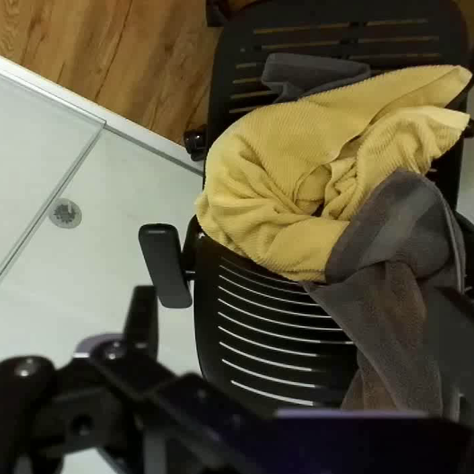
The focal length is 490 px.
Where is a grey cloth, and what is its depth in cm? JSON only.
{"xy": [299, 76], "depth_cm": 82.7}
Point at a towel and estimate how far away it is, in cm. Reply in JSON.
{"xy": [299, 162], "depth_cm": 85.7}
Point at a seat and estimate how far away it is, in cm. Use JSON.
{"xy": [275, 350], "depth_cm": 75.9}
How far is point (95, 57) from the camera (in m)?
1.325
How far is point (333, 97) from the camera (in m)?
0.821
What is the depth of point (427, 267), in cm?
76.9
